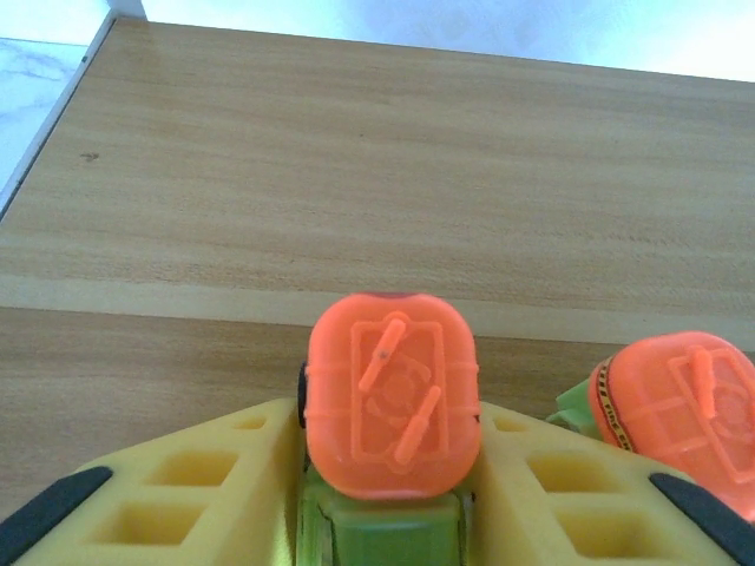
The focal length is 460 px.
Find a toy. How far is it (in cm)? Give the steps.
Position in the image: (392, 394)
Endpoints: (307, 427), (481, 434)
Apparent span = sqrt((481 - 307)^2 + (434 - 427)^2) = 174 px
Physical span ≈ 2.6 cm
Distance = focal length * physical span / apparent span = 460 * 2.6 / 174 = 6.9 cm
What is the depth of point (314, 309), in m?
0.113
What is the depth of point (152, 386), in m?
0.099
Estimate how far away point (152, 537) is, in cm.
6.1
